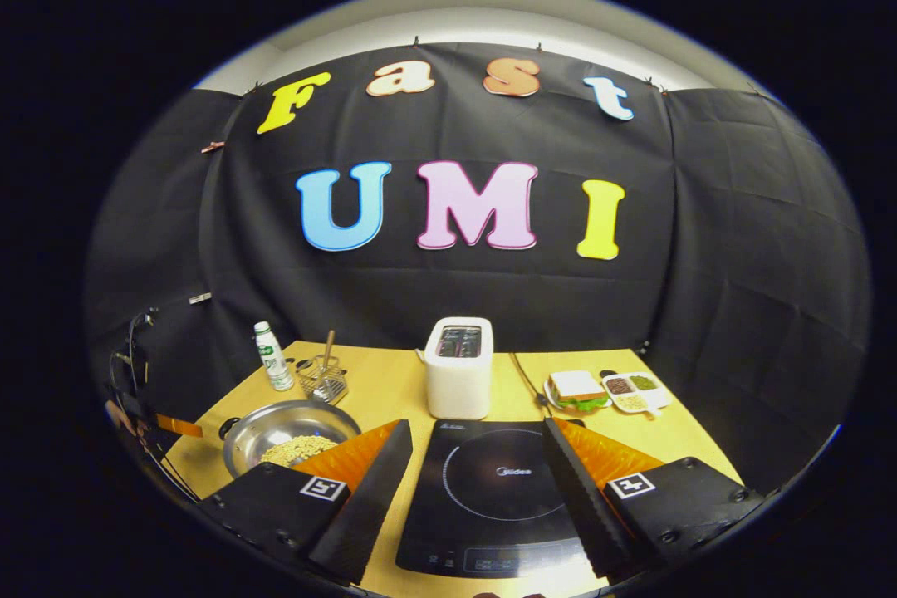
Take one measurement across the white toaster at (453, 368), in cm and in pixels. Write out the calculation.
Physical size ≈ 11.6 cm
Opposite edges: (426, 368), (492, 368)
Size in the image = 492 - 426 = 66 px
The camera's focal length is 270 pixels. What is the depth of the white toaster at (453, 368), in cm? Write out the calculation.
Depth = focal length × physical size / size in the image = 270 × 11.6 / 66 = 47.5 cm
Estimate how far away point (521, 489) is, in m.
0.283
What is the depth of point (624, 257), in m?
0.861
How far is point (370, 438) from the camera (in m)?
0.114
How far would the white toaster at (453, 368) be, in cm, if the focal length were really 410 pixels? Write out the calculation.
Depth = focal length × physical size / size in the image = 410 × 11.6 / 66 = 72.1 cm
